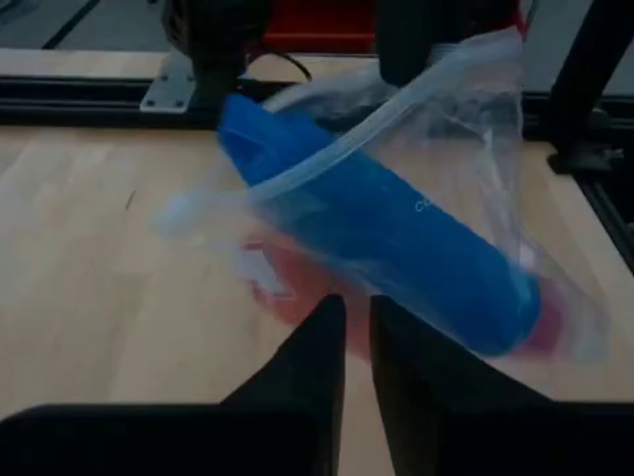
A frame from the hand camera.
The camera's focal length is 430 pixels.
What's the camera-distance offset of the point at <23, 273> beyond the point at <354, 447>? A rough figure will do. Reply in plain English.
My estimate is 3 in.
Which one's nearer, the point at <172, 172> or the point at <181, 356>? Reply in plain English.
Pretty sure it's the point at <181, 356>.
Estimate the distance from the camera to the point at <579, 213>. A rough figure will do. Reply in plain English.
Estimated at 15 in.
What is the distance between the camera and the point at <571, 214>? A rough figure will do. Reply in plain English.
Roughly 15 in.
how far apart the point at <160, 201> and the point at <181, 356>
A rough figure will do. Reply in plain English.
They're about 6 in apart.
How far does the camera sit from the point at <160, 201>? A rough figure will do. Reply in plain English.
Close to 15 in.
How far from the point at <579, 213> is the point at <172, 172>? A rough figure will do. Reply in plain English.
Roughly 15 in in a straight line.
The point at <23, 273> from the point at <354, 447>, distance? A rough figure will do. Reply in plain English.
Roughly 11 in in a straight line.
